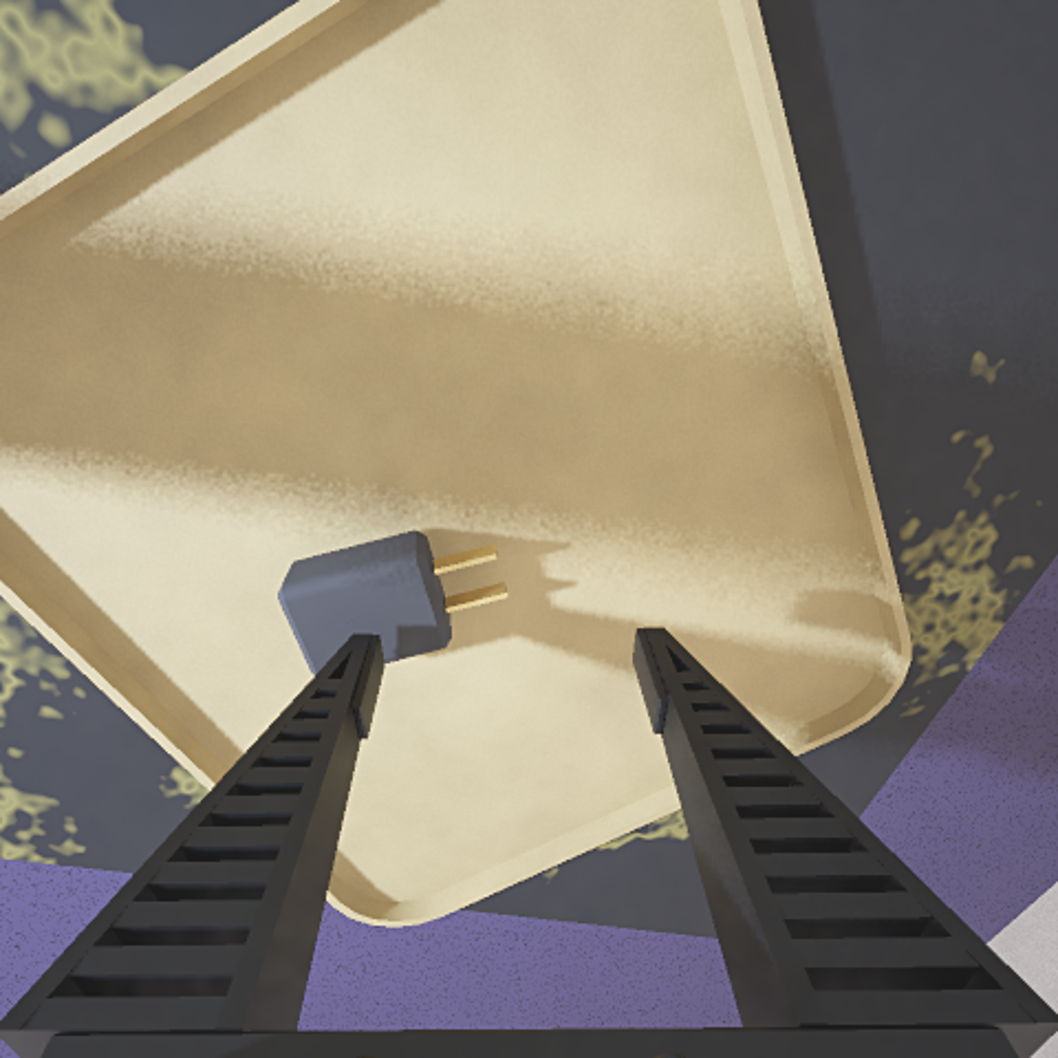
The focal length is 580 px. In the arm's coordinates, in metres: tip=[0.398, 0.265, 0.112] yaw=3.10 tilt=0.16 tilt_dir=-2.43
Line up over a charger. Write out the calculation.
Charger: pixel (378, 598)
Going straight down, the gripper lands at: (494, 589)
Offset right in the picture ≈ -0.033 m
Offset up in the picture ≈ 0.012 m
Picture right, in the arm's axes = (cos(yaw), sin(yaw)) = (cos(3.10), sin(3.10)) = (-0.999, 0.042)
Picture up, in the arm's axes = (-sin(yaw), cos(yaw)) = (-0.042, -0.999)
Move = offset right × picture right + offset up × picture up = -0.033 × (-0.999, 0.042) + 0.012 × (-0.042, -0.999) = (0.032, -0.013) m
Goal = tip + move = (0.398, 0.265) + (0.032, -0.013) = (0.430, 0.252) m
Length of the move = √(0.032² + (-0.013)²) = 0.035 m
Lined up already (within 0.02 m)? 0.035 ≥ 0.02, so no
